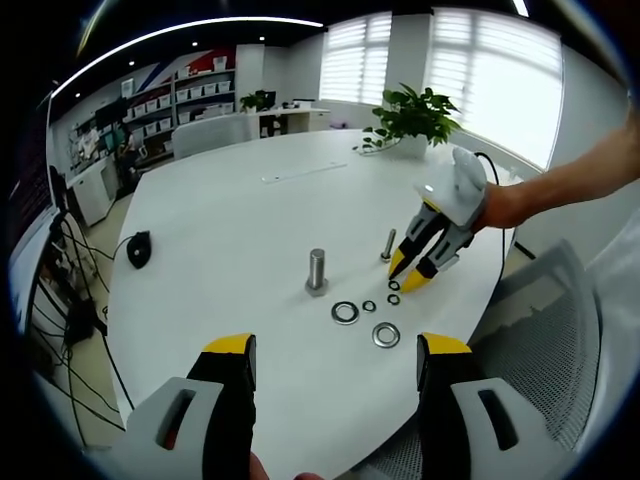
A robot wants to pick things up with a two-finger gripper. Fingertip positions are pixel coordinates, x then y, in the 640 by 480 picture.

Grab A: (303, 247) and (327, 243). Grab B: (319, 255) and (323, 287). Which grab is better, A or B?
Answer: B

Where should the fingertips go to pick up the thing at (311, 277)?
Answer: [[303, 271], [331, 269]]

